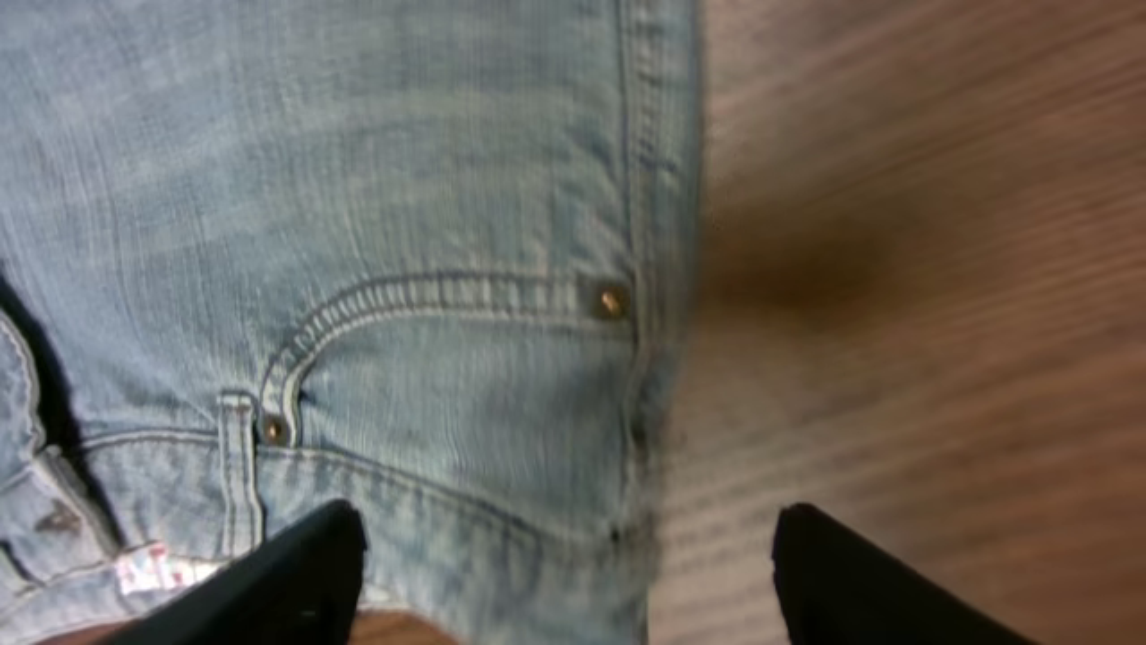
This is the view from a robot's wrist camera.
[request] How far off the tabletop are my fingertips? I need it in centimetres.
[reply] The drop is 6.5 cm.
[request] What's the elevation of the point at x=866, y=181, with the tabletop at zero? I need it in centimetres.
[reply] It's 0.0 cm up.
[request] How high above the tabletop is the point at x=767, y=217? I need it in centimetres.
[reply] It's 0.0 cm up.
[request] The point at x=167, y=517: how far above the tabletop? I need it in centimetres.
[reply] Its height is 1.8 cm.
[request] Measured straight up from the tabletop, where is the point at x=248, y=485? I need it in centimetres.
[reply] It's 1.9 cm up.
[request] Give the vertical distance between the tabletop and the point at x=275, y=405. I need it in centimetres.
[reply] Its height is 1.5 cm.
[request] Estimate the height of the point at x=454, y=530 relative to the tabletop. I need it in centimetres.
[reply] It's 2.0 cm up.
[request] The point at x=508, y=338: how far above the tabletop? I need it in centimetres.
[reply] Its height is 1.5 cm.
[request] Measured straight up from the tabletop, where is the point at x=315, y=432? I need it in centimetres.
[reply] Its height is 1.6 cm.
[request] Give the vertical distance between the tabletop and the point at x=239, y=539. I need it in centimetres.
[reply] It's 2.1 cm up.
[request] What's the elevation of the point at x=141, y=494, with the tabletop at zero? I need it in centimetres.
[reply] Its height is 1.7 cm.
